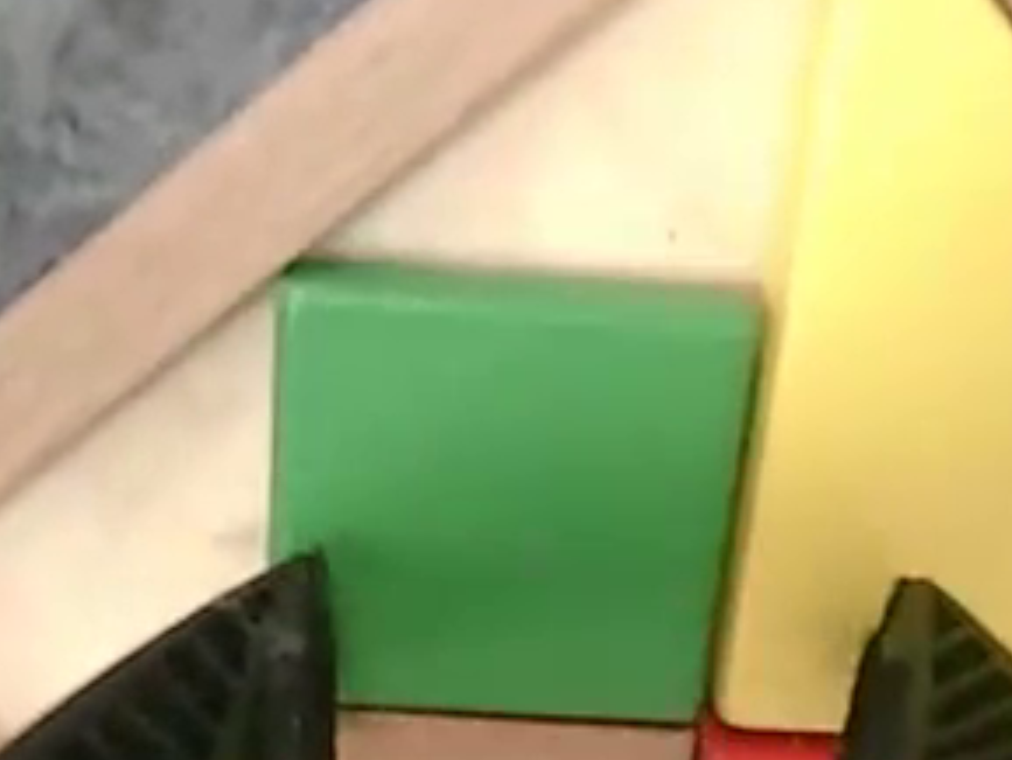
Is the green square narrower than 0.09 metres or not? yes
In the camera's frame, what displacement brings the square wooden tray at (376, 117) to where the green square at (520, 492) is? Give left/right, up/down and forward/back. (Unit: m) No need to be exact. 0.01 metres right, then 0.03 metres down, then 0.01 metres forward
